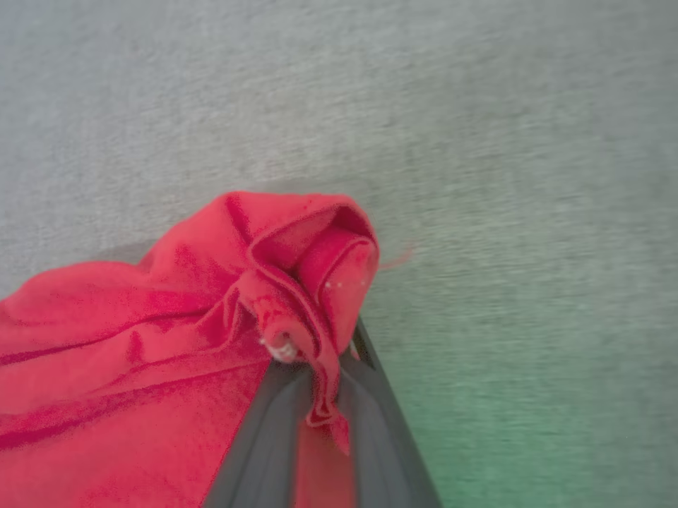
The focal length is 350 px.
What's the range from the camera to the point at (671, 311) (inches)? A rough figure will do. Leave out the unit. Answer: 4
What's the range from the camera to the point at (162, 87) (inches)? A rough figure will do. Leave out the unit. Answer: 6
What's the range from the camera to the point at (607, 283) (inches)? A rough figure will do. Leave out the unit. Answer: 4
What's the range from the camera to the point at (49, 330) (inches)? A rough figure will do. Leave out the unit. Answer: 5
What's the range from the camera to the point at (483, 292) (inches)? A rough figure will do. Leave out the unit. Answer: 4
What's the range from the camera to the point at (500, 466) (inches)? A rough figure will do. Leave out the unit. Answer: 4
